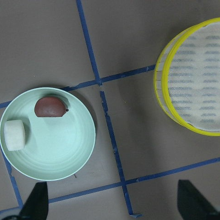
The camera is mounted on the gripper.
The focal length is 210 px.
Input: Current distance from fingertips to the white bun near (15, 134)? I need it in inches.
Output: About 12.6 inches.
